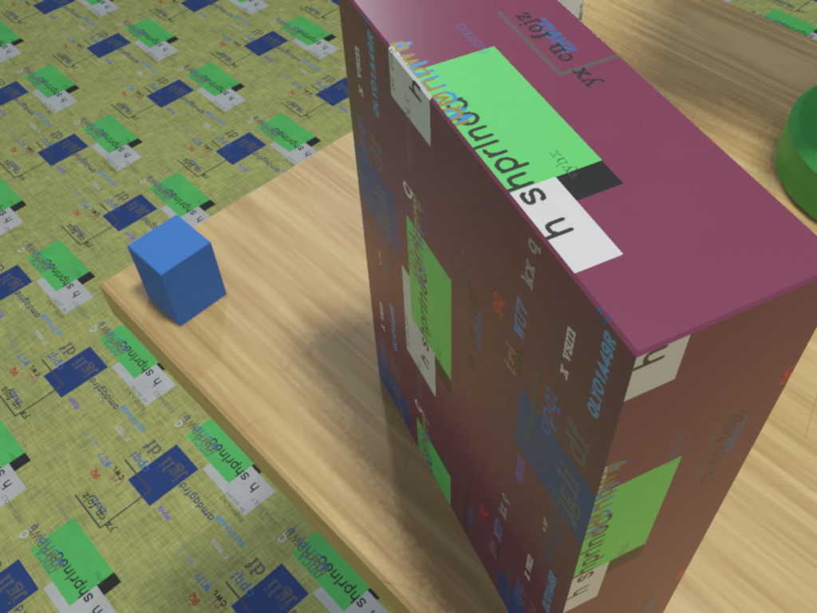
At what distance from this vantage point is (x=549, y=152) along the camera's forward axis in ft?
0.721

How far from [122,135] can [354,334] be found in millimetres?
1668

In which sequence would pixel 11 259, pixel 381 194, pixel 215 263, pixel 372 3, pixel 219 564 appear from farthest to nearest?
pixel 11 259, pixel 219 564, pixel 215 263, pixel 381 194, pixel 372 3

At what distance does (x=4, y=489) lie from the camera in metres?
1.390

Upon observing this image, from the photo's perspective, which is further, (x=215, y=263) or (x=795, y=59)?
(x=795, y=59)

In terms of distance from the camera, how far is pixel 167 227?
1.517 feet

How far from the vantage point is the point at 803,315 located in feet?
0.661

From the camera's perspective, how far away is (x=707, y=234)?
0.655ft

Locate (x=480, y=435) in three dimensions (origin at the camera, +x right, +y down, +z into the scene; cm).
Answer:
(2.6, 4.7, 30.9)

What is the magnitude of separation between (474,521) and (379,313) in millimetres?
102

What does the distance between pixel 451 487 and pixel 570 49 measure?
0.683 feet

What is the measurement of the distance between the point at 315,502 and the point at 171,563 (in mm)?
995

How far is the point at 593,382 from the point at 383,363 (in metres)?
0.230

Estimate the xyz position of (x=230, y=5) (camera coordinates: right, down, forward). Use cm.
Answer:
(-47.6, -80.7, 229.2)

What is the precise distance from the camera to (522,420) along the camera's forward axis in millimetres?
261

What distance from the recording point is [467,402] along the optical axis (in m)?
0.310

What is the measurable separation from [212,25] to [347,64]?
2.097 m

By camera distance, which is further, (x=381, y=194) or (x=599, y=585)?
(x=381, y=194)

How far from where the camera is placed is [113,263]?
170.2 centimetres

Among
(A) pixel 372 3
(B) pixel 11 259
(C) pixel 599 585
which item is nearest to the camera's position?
(A) pixel 372 3

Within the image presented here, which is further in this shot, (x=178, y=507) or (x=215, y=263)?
(x=178, y=507)

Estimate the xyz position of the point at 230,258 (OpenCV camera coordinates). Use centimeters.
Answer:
(-10.5, -2.9, 50.6)

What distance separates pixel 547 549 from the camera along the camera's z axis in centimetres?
28.3
